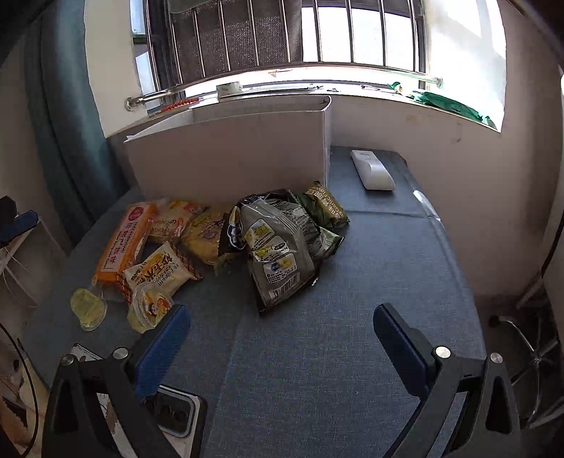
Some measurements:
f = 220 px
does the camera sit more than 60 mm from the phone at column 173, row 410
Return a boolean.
True
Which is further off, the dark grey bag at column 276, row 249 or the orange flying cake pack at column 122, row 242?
orange flying cake pack
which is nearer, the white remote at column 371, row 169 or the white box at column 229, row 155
white box
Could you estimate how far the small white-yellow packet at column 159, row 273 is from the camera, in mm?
185
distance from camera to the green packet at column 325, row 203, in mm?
214
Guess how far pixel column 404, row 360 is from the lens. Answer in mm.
68
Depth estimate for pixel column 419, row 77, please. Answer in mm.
595
